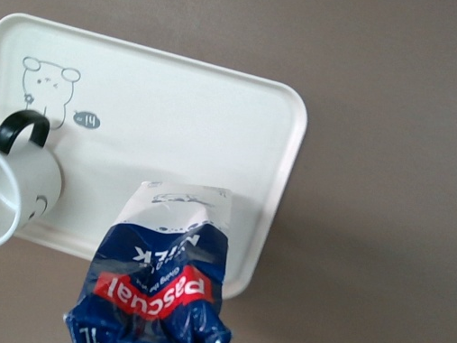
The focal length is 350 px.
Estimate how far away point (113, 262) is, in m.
0.130
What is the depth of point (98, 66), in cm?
33.1
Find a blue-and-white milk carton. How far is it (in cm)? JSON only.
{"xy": [158, 284], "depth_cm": 12.2}
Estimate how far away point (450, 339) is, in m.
0.353
